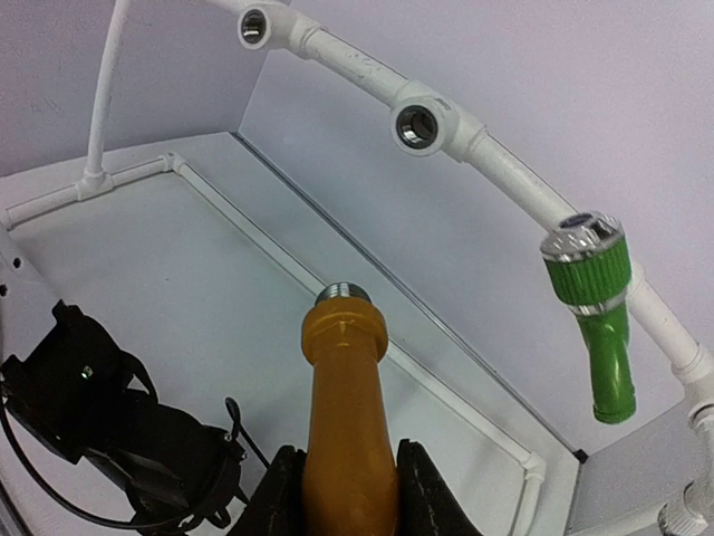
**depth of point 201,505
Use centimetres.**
17.8 centimetres.

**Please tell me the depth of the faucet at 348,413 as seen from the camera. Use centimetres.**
8.3 centimetres.

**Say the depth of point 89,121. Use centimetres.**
58.3 centimetres.

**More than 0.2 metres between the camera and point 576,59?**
Yes.

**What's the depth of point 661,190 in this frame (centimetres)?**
46.6 centimetres.

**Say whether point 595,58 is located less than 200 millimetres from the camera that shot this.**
No.

